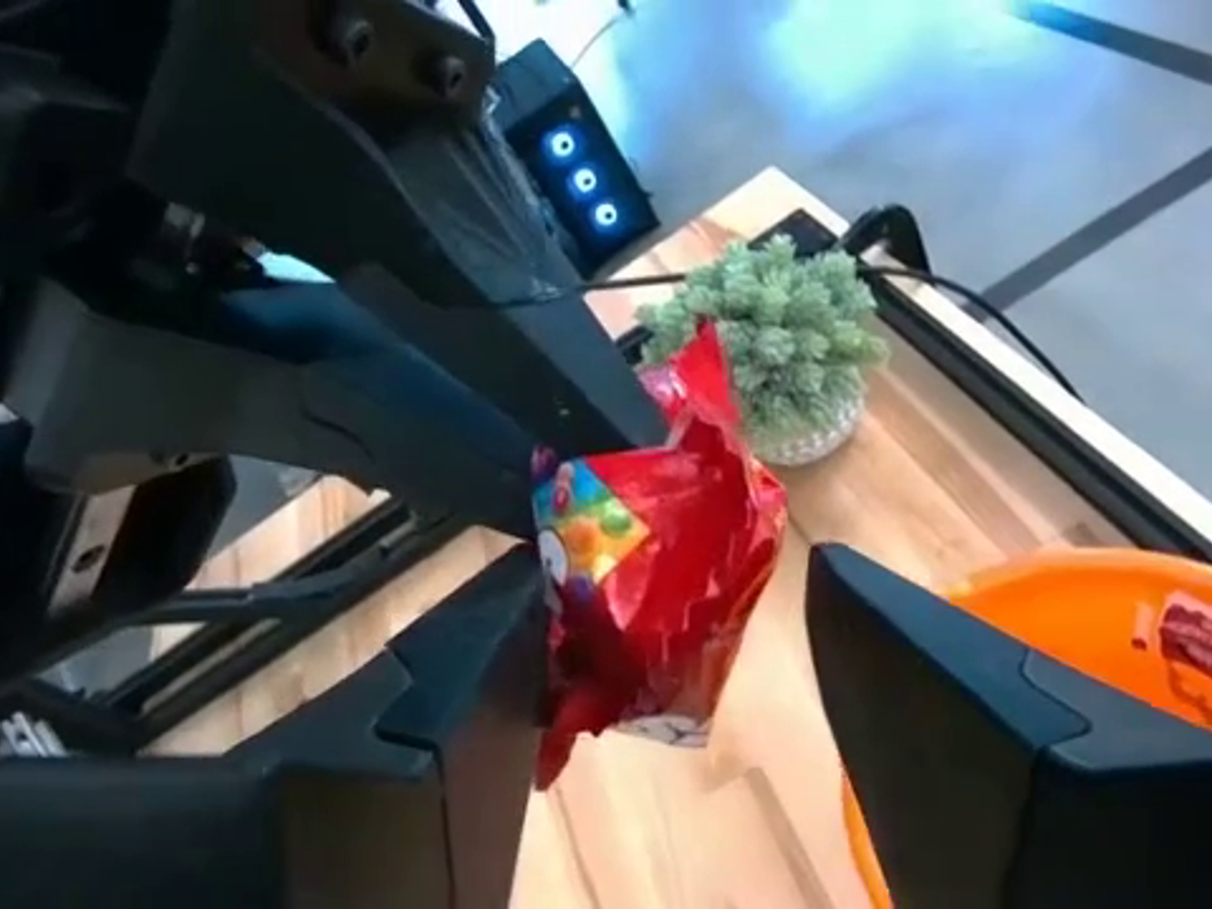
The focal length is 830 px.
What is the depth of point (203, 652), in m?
0.729
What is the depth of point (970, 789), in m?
0.067
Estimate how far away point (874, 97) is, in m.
2.272
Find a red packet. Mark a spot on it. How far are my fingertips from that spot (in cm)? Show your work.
Where the fingertips would meet: pixel (701, 588), depth: about 10.9 cm
Red packet: pixel (662, 518), depth: about 9.2 cm
Ahead = object depth - fingertip depth = 9.2 - 10.9 = -1.7 cm
Right of the fingertips: about -0.6 cm
Down from the fingertips: about -1.1 cm
Straight-line distance = sqrt(ahead^2 + right^2 + down^2) = sqrt((-1.7)^2 + (-0.6)^2 + (-1.1)^2) = 2.1 cm
